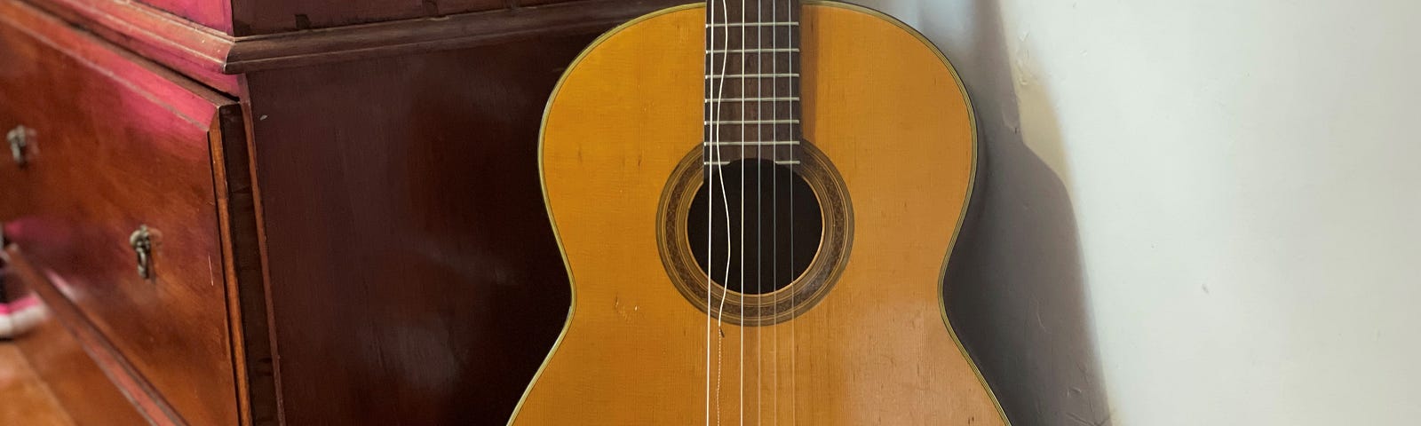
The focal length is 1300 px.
Next: overall length of the fret wire at column 757, row 75. Measure in centimetres. Answer in JSON. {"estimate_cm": 5.6}
Could you work out the distance between the sound hole at column 755, row 226 and the fret wire at column 757, row 75? Measure in centimetres. Answer in JSON. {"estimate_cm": 9.9}
What would you say the width of the sound hole is? Measure in centimetres. Answer in JSON. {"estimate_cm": 8.5}
From where this photo was taken, how far away is the sound hole? Measure in centimetres. Answer in JSON. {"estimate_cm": 83.2}
What's the camera's distance to the fret wire at column 757, row 75? Measure in centimetres. Answer in JSON. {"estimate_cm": 79.8}
